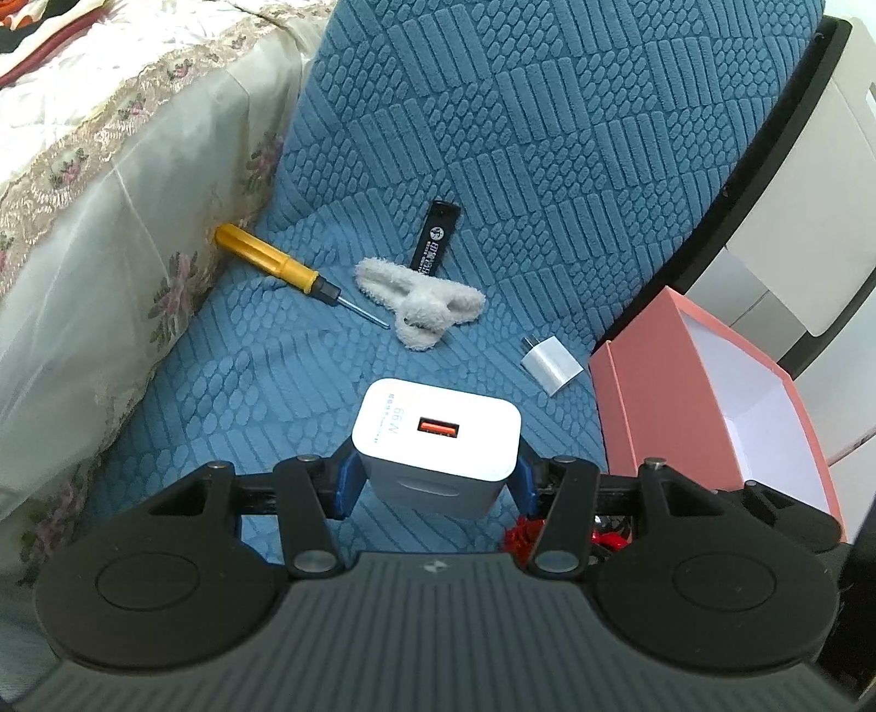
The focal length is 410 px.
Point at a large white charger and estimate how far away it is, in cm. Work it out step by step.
Pixel: (439, 451)
Endpoints: (352, 434), (515, 465)
Span in the image = sqrt((515 - 352)^2 + (465 - 434)^2) = 166 px
Physical span ≈ 4.8 cm
Depth = focal length * physical span / span in the image = 410 * 4.8 / 166 = 11.9 cm
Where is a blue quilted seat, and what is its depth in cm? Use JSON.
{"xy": [585, 132], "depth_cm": 27.7}
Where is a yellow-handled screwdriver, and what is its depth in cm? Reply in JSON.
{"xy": [232, 238], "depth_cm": 28.6}
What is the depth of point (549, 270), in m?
0.369
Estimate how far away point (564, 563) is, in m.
0.060
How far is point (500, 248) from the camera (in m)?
0.360
